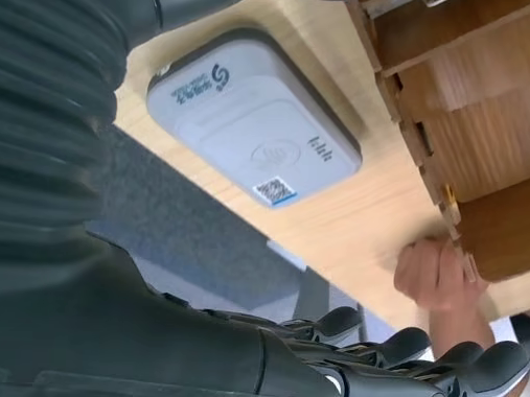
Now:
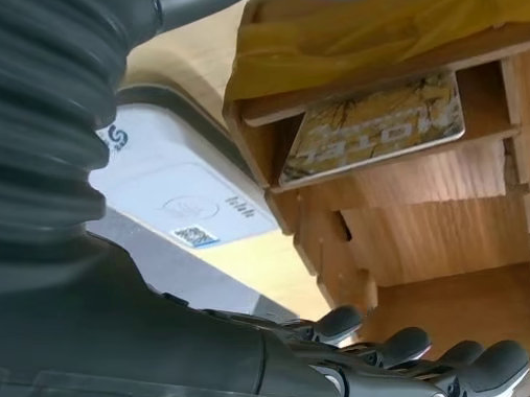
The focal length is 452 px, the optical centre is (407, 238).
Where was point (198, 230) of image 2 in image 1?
[278, 183]
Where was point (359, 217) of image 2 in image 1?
[438, 127]
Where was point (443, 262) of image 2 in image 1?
[518, 166]
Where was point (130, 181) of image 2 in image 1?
[226, 127]
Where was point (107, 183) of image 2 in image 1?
[204, 132]
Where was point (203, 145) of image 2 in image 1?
[292, 81]
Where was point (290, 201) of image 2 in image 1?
[393, 93]
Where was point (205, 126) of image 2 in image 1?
[291, 65]
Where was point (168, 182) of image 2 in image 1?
[259, 125]
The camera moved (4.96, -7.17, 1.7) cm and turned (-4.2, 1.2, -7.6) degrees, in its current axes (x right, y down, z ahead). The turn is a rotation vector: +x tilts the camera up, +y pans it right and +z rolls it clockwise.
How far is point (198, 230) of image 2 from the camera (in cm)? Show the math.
Match in image 1: (278, 183)
Lens distortion: small
Without the rotation = (278, 183) rotated by (4.2, -1.2, 7.6) degrees = (277, 131)
Disparity in y = 131 − 230 = -99 px
Pixels from centre = 131 − 238 = -107 px
Depth = (focal length × move down − pixels from centre × move ahead) / disparity = (452 × (-7.17) − (-107) × 1.7) / (-99) = (-3240.84 − (-181.9)) / (-99) = -3058.94 / (-99) = 30.9 cm
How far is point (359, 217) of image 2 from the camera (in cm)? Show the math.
Match in image 1: (438, 127)
Lens distortion: small
Without the rotation = (438, 127) rotated by (4.2, -1.2, 7.6) degrees = (446, 96)
Disparity in y = 96 − 217 = -121 px
Pixels from centre = 96 − 238 = -142 px
Depth = (focal length × move down − pixels from centre × move ahead) / disparity = (452 × (-7.17) − (-142) × 1.7) / (-121) = (-3240.84 − (-241.4)) / (-121) = -2999.44 / (-121) = 24.8 cm
